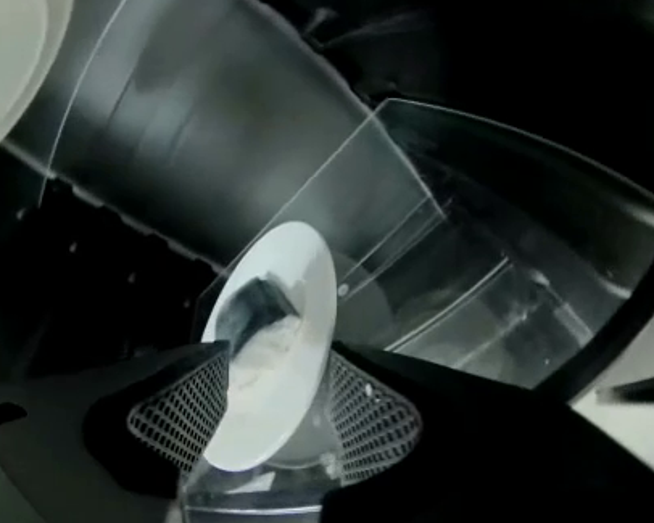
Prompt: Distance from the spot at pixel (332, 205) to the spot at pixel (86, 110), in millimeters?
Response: 305 millimeters

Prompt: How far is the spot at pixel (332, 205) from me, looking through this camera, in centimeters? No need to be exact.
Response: 30 centimeters

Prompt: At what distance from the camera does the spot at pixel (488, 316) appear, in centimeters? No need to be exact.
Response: 26 centimeters

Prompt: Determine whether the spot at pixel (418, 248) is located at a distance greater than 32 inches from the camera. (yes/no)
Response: no

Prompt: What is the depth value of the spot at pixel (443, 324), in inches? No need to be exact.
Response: 11 inches

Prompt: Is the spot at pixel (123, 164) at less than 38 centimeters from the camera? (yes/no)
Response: yes

